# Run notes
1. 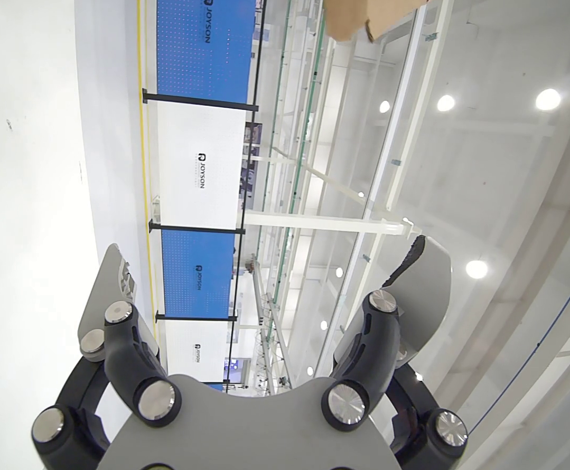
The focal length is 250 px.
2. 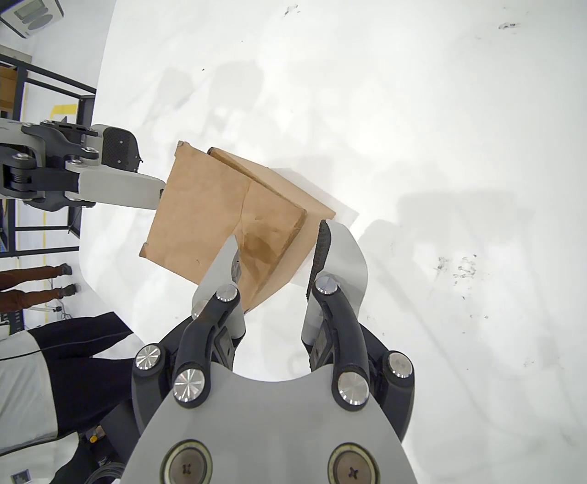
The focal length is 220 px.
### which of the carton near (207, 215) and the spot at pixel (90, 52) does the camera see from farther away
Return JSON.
{"answer": "spot at pixel (90, 52)"}

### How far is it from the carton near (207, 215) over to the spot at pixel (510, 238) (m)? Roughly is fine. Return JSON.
{"answer_m": 0.2}

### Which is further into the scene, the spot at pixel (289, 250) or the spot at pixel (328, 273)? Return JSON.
{"answer": "spot at pixel (289, 250)"}

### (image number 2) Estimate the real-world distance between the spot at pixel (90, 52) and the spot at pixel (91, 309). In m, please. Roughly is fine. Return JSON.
{"answer_m": 2.3}

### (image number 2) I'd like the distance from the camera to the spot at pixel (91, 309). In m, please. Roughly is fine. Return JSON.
{"answer_m": 2.0}

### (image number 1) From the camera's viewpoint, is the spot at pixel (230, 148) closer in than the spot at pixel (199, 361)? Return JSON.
{"answer": true}

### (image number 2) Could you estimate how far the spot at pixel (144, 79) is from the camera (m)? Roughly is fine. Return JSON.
{"answer_m": 0.3}

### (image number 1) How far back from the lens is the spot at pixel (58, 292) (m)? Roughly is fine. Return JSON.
{"answer_m": 0.3}

